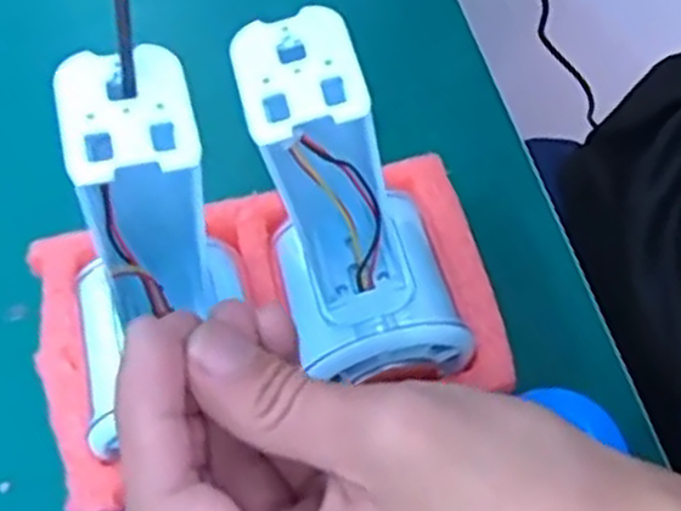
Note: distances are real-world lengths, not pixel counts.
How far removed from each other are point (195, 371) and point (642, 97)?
13.56 inches

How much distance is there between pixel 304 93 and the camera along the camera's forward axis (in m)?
0.19

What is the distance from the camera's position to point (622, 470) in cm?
18.6

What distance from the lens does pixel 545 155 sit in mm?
560

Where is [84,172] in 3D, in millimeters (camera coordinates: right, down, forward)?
(-49, -16, 173)

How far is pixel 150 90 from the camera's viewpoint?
0.600ft

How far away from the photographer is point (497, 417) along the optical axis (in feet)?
0.61

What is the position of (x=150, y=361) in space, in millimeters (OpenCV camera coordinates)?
(-40, 22, 189)

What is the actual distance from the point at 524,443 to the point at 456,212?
0.445ft

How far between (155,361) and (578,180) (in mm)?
340

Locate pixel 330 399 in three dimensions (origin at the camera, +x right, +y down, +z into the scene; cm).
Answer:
(-0.2, 3.1, 19.1)

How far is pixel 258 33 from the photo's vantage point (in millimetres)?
194

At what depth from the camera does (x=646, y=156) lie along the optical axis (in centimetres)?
43.2

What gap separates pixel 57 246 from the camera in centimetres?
30.3

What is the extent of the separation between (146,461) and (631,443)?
18.9 cm

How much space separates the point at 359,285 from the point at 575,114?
1.392ft

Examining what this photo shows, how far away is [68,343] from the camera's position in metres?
0.29
